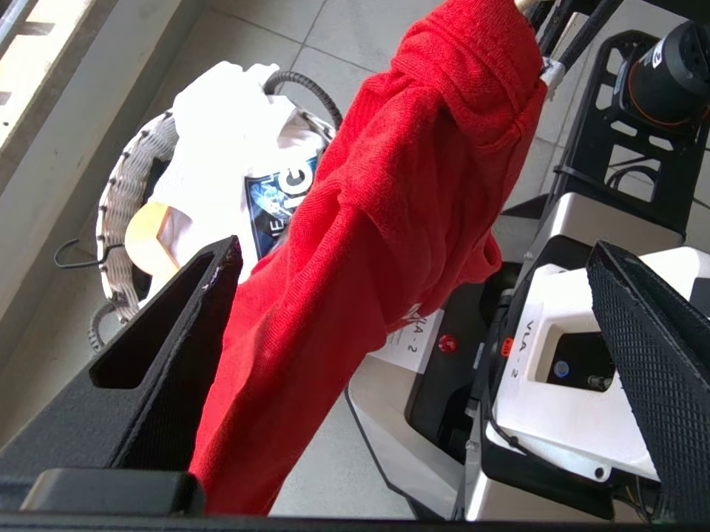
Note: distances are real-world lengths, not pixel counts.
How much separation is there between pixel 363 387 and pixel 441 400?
0.383 feet

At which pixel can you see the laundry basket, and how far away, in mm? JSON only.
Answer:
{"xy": [121, 199], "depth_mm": 668}

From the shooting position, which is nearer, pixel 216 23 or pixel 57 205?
pixel 57 205

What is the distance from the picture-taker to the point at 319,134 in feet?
2.186

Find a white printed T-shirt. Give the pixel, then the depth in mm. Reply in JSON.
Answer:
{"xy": [225, 133], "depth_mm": 648}

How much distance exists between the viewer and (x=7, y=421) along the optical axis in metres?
0.913

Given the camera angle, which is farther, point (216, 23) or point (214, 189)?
point (216, 23)

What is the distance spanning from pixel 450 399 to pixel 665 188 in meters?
0.397

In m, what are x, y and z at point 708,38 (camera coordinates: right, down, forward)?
(0.327, -0.210, 0.429)

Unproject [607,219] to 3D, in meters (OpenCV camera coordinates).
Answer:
(0.274, -0.051, 0.508)

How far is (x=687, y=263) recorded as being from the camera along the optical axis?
0.910 feet

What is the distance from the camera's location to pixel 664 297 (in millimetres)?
94

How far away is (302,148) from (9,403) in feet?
2.501

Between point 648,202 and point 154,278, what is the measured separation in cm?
63.1

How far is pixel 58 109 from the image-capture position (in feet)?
2.619

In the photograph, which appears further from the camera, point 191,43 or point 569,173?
point 191,43

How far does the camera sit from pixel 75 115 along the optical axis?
0.848 metres

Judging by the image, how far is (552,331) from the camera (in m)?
0.455

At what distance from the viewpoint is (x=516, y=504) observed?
452 mm
